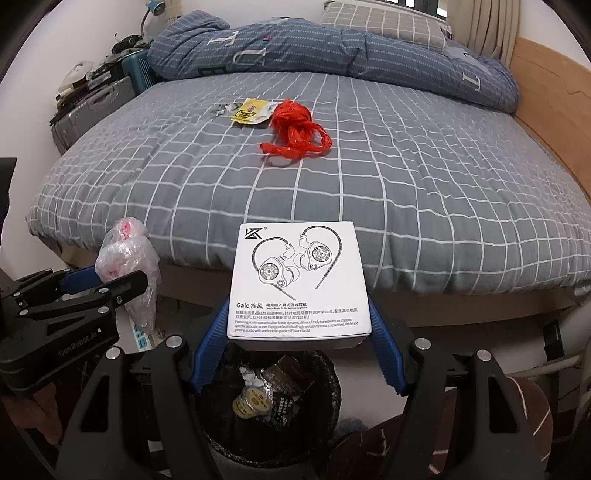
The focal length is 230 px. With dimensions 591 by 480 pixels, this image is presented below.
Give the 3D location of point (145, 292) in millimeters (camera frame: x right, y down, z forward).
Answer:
(-122, 41, 146)

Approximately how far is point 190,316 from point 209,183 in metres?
0.584

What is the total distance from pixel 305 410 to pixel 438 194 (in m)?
0.537

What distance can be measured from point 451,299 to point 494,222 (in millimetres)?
140

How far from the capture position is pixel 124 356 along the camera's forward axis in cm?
6.0

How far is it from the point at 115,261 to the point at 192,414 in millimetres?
144

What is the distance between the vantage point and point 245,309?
0.104m

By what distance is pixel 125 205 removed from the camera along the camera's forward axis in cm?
24.9

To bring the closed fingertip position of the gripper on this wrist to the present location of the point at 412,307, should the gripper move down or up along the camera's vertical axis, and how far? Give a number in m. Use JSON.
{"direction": "down", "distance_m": 0.073}

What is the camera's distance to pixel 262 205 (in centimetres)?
23.7

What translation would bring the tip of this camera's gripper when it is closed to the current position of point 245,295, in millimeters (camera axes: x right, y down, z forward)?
(-29, -9, -20)

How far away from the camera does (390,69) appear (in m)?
0.655

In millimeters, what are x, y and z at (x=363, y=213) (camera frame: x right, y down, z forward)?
(66, -29, 231)

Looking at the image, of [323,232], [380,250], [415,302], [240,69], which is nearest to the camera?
[323,232]

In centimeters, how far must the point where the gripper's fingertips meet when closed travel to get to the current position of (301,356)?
34.1

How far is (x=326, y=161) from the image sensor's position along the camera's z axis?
28.0 cm

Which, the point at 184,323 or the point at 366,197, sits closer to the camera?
the point at 366,197

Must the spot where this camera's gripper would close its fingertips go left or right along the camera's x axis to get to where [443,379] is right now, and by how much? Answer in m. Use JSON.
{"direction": "right", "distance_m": 0.045}

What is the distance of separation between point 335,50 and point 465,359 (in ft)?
3.152

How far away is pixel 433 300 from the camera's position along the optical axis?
1.002ft

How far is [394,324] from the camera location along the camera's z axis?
0.292 ft

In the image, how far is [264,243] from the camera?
12.8 centimetres

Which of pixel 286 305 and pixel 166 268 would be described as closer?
pixel 286 305

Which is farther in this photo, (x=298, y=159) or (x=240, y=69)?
(x=240, y=69)

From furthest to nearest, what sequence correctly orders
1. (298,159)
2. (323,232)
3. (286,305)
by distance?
(298,159) → (323,232) → (286,305)

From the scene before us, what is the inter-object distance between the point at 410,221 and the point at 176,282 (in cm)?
38.0

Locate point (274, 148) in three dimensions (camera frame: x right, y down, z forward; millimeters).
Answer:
(-33, -116, 272)
